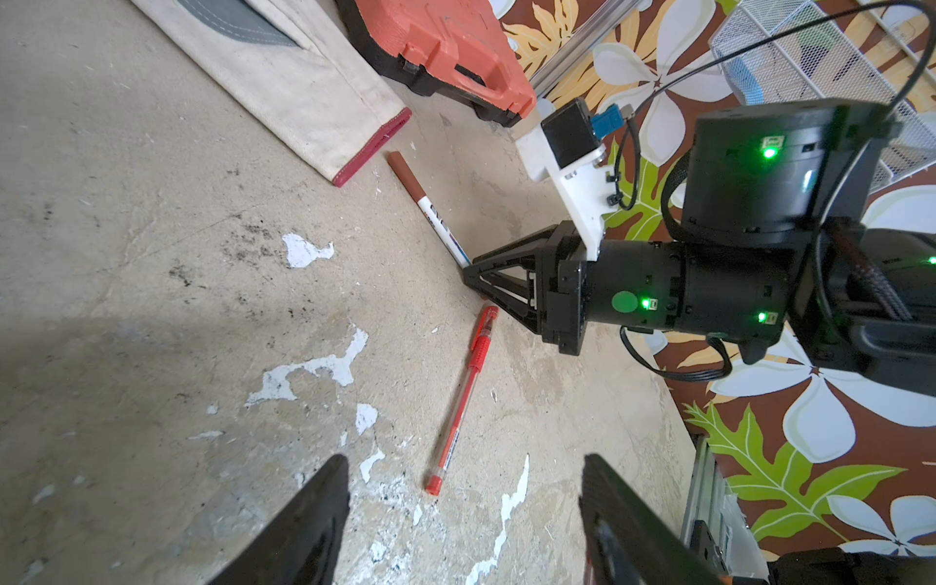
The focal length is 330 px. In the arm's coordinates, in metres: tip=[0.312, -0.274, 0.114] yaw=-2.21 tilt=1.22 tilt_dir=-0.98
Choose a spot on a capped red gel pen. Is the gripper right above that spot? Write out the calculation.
Capped red gel pen: at (459, 401)
Spot straight below the gripper: (324, 499)
Offset right in the image ≈ 0.079 m
Offset up in the image ≈ 0.059 m
Image right, in the arm's axes = (cos(yaw), sin(yaw)) = (cos(-2.21), sin(-2.21)) = (-0.597, -0.803)
Image up, in the arm's axes = (-sin(yaw), cos(yaw)) = (0.803, -0.597)
Move = offset right * image right + offset up * image up = 0.079 * (-0.597, -0.803) + 0.059 * (0.803, -0.597) = (0.000, -0.099) m
Goal = tip + move = (0.312, -0.274) + (0.000, -0.099) = (0.312, -0.373) m
Distance to move = sqrt(0.000^2 + (-0.099)^2) = 0.099 m
Lined up (within 0.02 m)? 0.099 >= 0.02, so no
